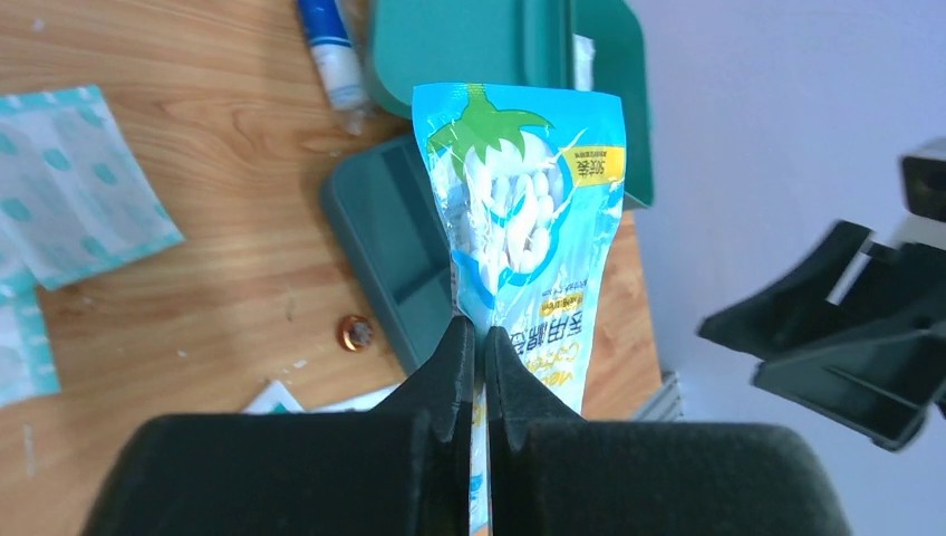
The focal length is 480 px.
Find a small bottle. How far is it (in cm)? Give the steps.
Pixel: (326, 32)
Opposite edges: (315, 59), (352, 45)
Apparent span = sqrt((352 - 315)^2 + (59 - 45)^2) = 40 px
Real span: about 2.8 cm
Depth = focal length * real span / apparent span = 480 * 2.8 / 40 = 33.6 cm
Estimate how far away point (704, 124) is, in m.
0.729
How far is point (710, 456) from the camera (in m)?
0.032
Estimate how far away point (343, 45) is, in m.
0.337
